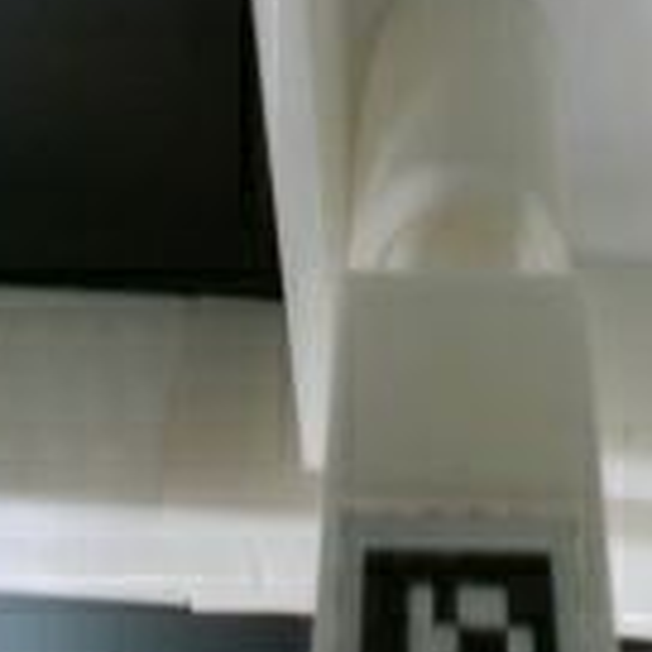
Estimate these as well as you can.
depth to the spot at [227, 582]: 6 in
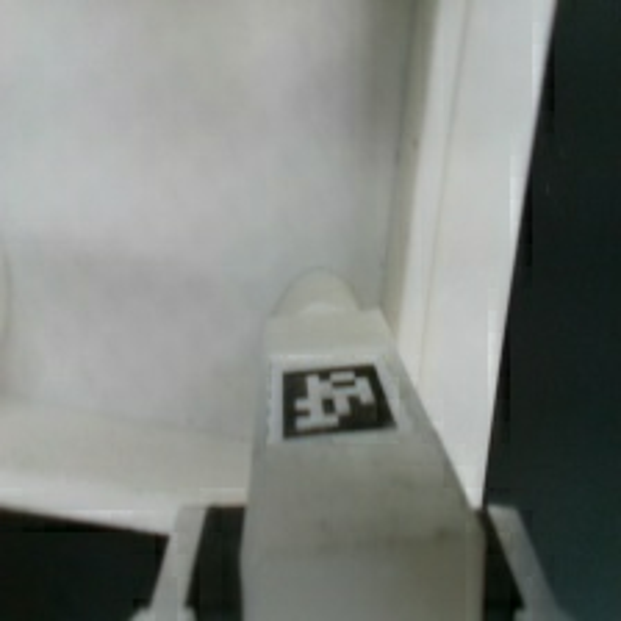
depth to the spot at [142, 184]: 5 in
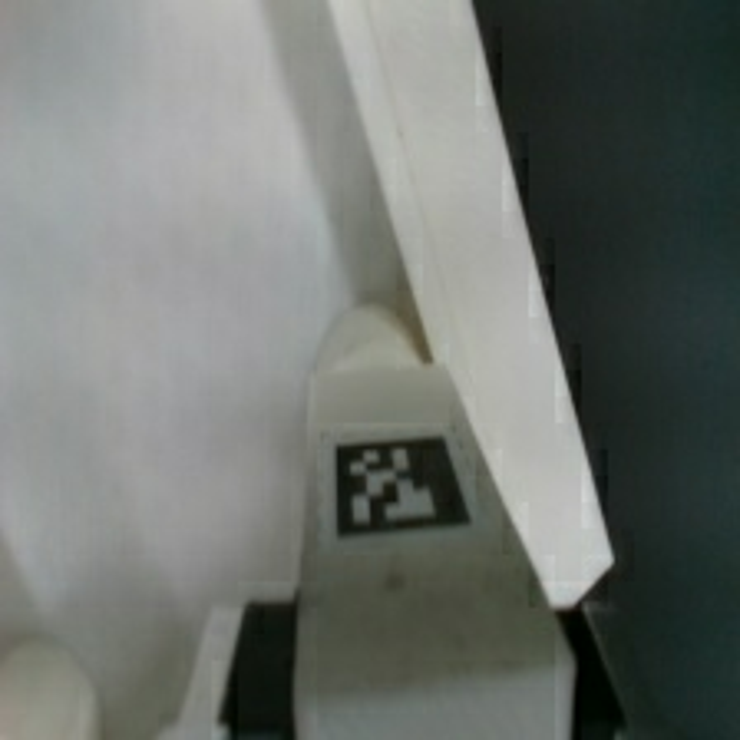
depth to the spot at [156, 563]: 6 in
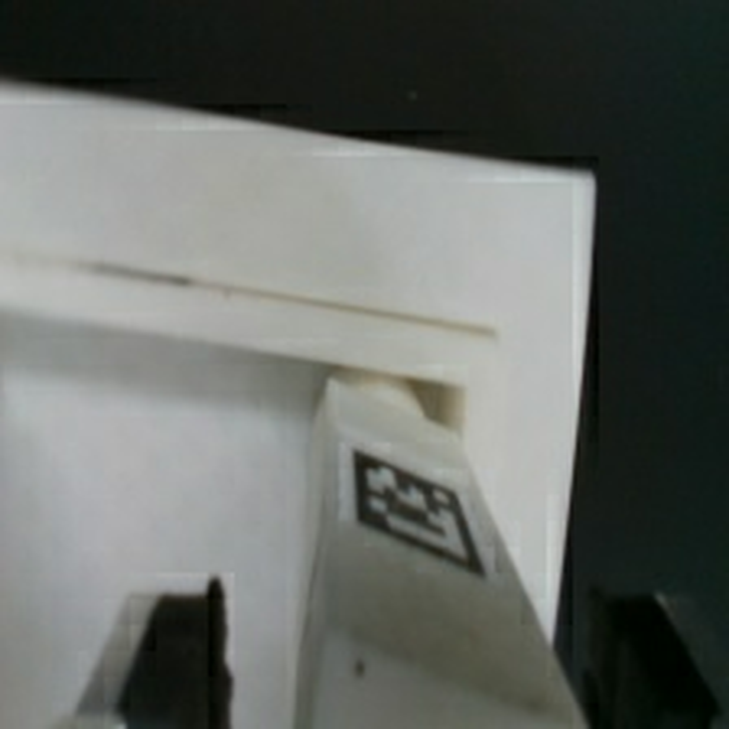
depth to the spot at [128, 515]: 6 in
